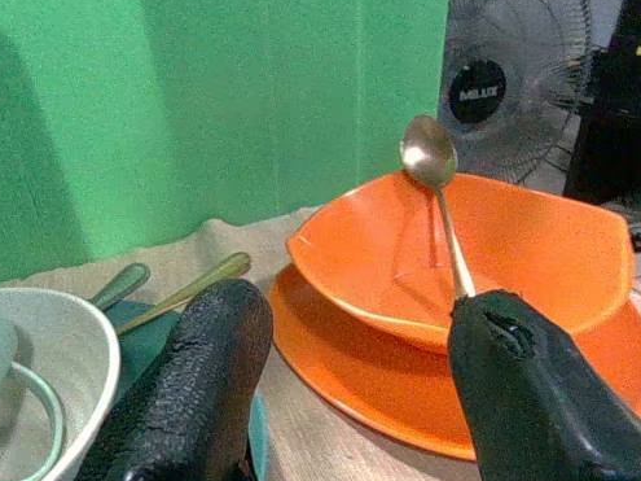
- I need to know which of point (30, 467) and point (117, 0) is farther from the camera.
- Point (117, 0).
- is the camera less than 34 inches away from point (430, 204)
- Yes.
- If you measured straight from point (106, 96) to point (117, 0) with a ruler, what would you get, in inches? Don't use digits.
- Two inches.
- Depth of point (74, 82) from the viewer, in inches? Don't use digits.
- Thirteen inches.
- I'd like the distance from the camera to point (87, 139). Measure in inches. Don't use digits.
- Fourteen inches.
